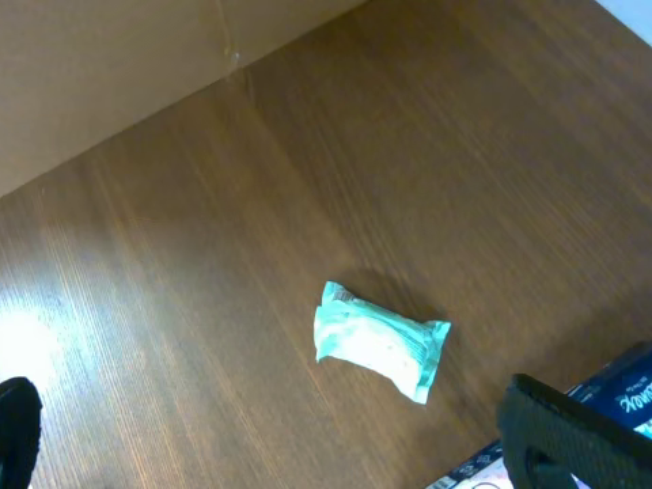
the spot at pixel [469, 295] z distance from camera (cm): 44.4
more distant: the spot at pixel [630, 211] or the spot at pixel [359, 26]: spot at pixel [359, 26]
the spot at pixel [429, 179] distance from lens (cm): 48.7
est. distance the spot at pixel [198, 257] to the spot at pixel [429, 179] (cm): 26.2
lens-to-spot at pixel [68, 84] distance (cm): 42.7
